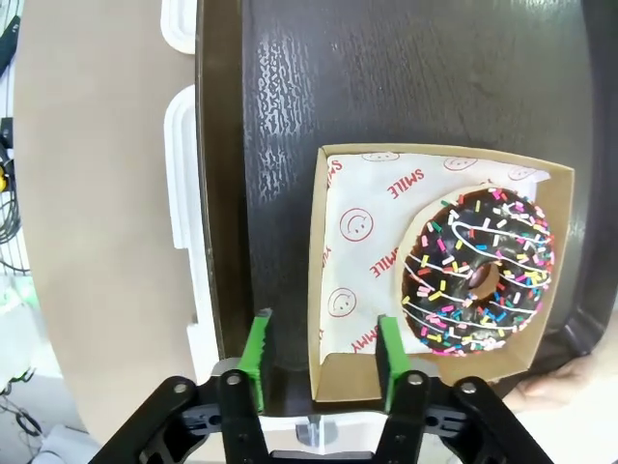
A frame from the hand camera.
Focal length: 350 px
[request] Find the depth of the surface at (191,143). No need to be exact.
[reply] about 14 inches
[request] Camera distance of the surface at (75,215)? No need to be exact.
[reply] about 15 inches
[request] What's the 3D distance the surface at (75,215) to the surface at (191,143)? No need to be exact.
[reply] about 7 inches
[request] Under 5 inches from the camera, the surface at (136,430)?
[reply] yes
